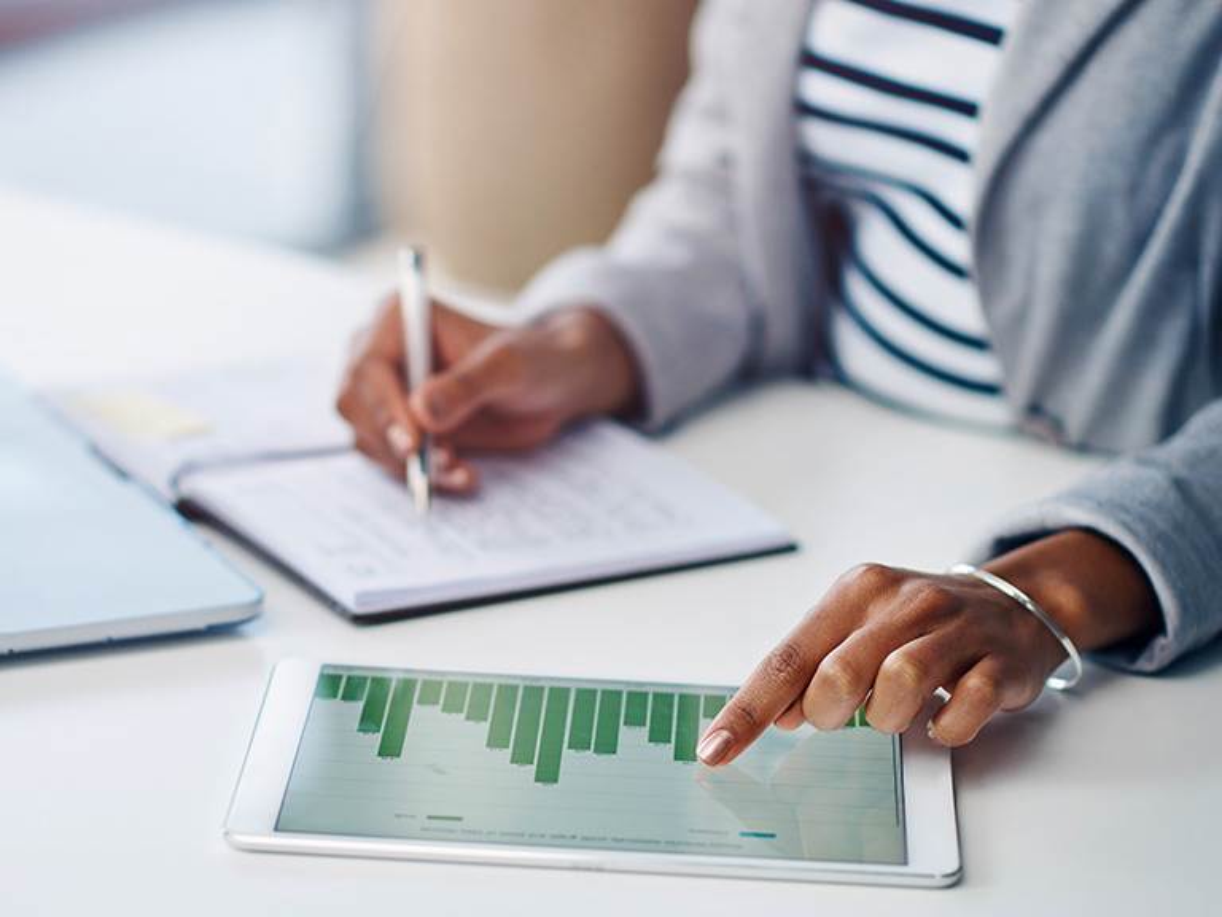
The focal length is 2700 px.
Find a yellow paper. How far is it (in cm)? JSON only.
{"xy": [143, 416], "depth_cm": 114.9}
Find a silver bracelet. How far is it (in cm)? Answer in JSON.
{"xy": [1038, 613], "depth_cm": 95.0}
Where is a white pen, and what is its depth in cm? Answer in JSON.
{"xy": [416, 360], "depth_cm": 114.5}
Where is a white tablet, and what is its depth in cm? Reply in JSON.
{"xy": [583, 782], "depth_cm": 88.8}
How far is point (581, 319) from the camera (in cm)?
119.8
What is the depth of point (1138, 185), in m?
1.10
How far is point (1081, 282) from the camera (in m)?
1.13
